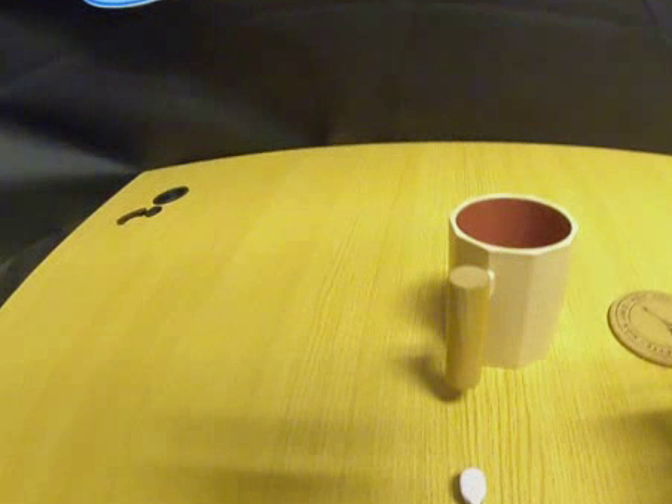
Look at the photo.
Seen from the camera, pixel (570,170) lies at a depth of 565 millimetres.
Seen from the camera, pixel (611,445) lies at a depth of 222 millimetres.
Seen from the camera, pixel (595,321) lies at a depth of 315 millimetres.
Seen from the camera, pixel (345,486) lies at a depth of 234 millimetres.
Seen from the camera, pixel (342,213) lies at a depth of 518 millimetres.
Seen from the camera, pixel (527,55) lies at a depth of 541 millimetres.
